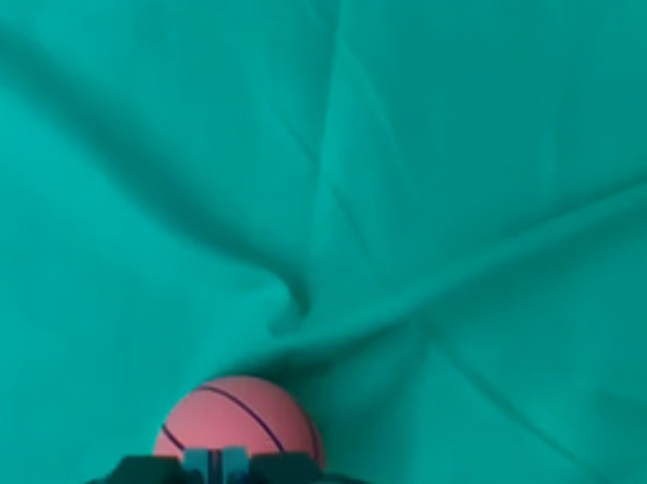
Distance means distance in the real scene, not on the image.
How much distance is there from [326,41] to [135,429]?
0.16 m

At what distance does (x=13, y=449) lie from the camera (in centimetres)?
42.3

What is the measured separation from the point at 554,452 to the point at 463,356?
4.9cm

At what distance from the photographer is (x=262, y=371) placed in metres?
0.43

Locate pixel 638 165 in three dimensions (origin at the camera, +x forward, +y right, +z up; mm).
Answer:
(435, 116, 29)

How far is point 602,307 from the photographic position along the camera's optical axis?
43.8 cm

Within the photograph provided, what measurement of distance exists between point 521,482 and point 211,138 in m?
0.17

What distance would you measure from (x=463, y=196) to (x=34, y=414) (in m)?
0.18

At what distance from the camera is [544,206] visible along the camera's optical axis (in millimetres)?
433

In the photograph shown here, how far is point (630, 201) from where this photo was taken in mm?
436

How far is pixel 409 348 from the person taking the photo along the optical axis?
17.03 inches

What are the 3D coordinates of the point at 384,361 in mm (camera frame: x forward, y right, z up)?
(432, 22, -44)

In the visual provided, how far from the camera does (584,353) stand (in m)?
0.44

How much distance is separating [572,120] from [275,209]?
0.12 meters

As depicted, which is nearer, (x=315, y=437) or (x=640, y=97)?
(x=315, y=437)

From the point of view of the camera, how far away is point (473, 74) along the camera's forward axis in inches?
16.84

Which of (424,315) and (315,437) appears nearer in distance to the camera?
(315,437)

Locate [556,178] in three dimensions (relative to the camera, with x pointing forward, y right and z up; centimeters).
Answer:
(43.3, 8.6, 2.4)

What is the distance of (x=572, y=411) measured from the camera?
43.9cm

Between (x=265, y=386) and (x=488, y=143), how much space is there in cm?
12.3
